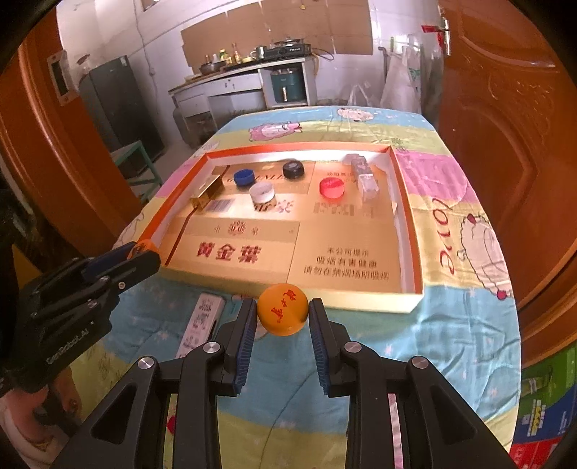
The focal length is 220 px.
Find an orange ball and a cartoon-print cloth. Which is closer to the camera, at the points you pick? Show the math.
Orange ball: at (282, 309), depth ≈ 11.7 cm
Cartoon-print cloth: at (465, 324), depth ≈ 13.8 cm
Compare the depths: 11.7 < 13.8
Answer: orange ball
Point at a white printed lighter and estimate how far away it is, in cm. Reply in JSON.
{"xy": [202, 320], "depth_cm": 18.0}
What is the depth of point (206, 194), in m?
0.287
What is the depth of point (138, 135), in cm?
193.9
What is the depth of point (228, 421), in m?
0.129
